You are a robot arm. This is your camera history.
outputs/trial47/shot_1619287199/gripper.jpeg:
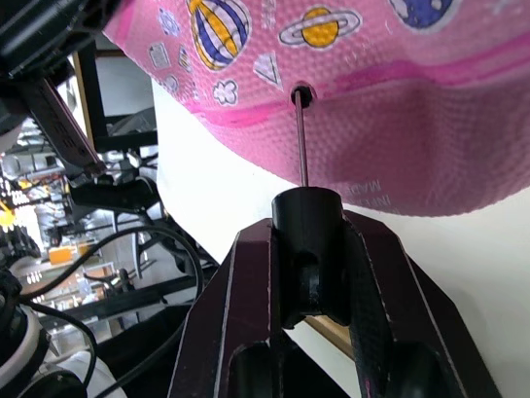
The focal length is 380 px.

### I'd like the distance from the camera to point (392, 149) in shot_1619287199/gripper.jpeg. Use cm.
9.5 cm

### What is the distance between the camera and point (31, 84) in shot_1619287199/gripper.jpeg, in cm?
11.7 cm

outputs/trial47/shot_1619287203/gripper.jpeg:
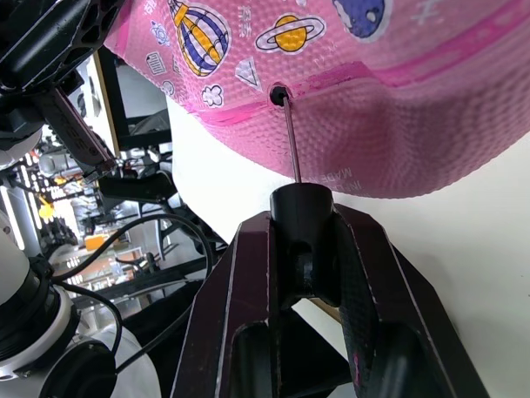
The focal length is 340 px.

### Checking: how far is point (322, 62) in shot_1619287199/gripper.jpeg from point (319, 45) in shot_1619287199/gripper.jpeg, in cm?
0.4 cm

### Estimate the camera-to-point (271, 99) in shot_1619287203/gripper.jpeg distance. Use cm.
10.4 cm

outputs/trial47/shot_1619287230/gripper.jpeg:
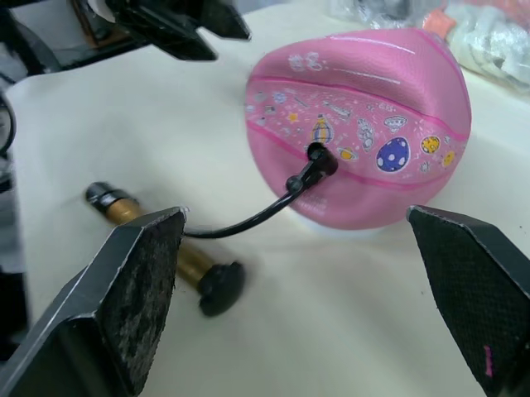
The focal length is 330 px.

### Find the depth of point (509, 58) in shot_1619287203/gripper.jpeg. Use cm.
5.4 cm

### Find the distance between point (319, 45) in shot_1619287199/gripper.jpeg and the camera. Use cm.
9.0 cm

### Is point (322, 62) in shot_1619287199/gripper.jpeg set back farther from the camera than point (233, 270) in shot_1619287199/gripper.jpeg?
Yes

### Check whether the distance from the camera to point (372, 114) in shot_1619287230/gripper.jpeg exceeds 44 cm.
No

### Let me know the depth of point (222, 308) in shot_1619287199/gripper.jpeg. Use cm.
6.4 cm

